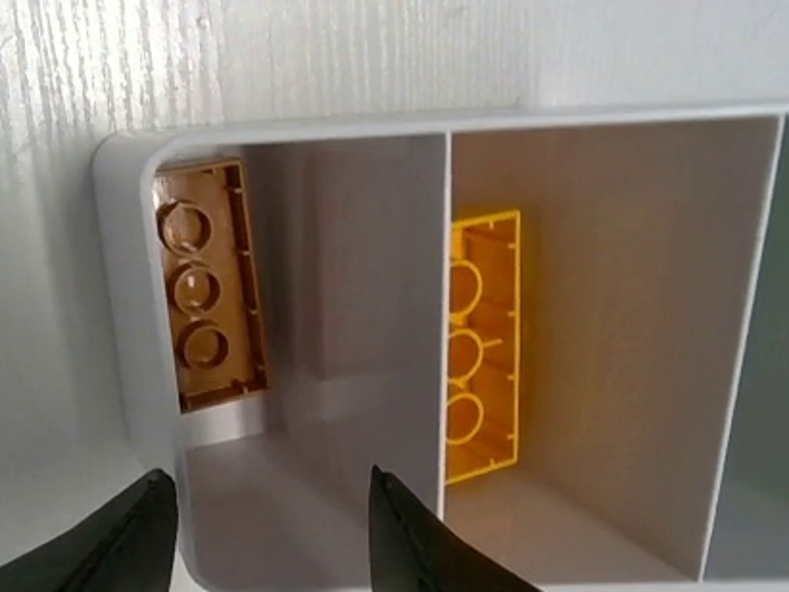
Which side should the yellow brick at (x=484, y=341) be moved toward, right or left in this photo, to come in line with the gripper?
left

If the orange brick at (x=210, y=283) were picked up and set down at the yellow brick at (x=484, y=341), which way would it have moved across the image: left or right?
right

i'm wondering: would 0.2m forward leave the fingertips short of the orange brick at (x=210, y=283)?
nope

